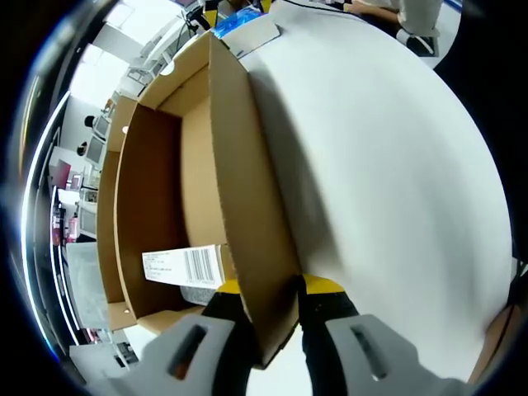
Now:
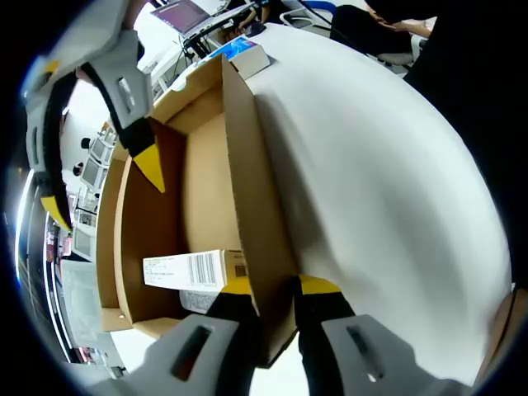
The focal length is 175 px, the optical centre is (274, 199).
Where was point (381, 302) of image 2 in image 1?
[384, 303]
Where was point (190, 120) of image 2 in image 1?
[183, 102]
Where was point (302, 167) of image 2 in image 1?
[307, 154]
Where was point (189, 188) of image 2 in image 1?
[185, 176]
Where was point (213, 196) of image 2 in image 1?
[211, 185]
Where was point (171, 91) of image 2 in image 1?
[159, 76]
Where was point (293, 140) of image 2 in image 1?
[297, 124]
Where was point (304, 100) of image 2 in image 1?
[310, 78]
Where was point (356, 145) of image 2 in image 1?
[368, 133]
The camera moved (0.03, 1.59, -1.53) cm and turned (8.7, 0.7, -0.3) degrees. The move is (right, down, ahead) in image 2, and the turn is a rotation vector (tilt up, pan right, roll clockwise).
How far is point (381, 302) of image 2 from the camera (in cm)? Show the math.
Match in image 1: (384, 303)
Lens distortion: too large to triangulate
Depth by eye ≈ 10.7 cm
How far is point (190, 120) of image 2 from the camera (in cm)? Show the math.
Match in image 1: (183, 102)
Lens distortion: too large to triangulate
Depth by eye ≈ 24.5 cm
